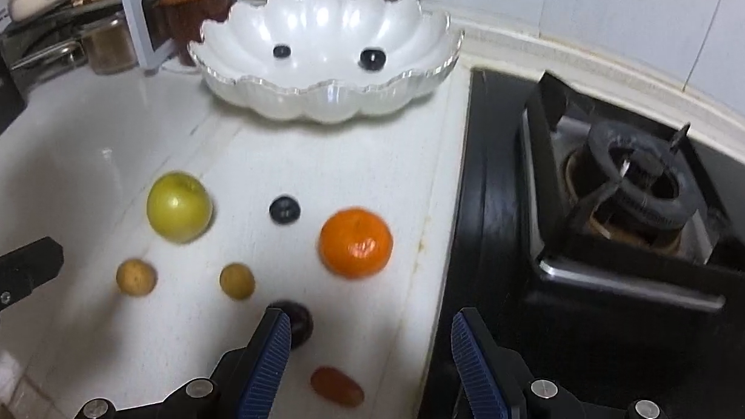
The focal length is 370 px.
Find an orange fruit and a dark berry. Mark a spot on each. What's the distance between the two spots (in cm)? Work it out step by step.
Orange fruit: pixel (353, 239), depth ≈ 21.5 cm
Dark berry: pixel (299, 316), depth ≈ 19.4 cm
Gap in the image plane ≈ 4.9 cm
Depth gap = 21.5 − 19.4 = 2.1 cm
Total distance = √(gap in the image plane² + depth gap²) = √(4.9² + 2.1²) = 5.3 cm
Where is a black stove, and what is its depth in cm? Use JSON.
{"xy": [639, 264], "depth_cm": 20.0}
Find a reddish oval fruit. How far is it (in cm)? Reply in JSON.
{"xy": [330, 382], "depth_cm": 17.8}
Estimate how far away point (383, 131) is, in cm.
33.6
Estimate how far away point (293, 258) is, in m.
0.242
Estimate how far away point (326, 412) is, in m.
0.177
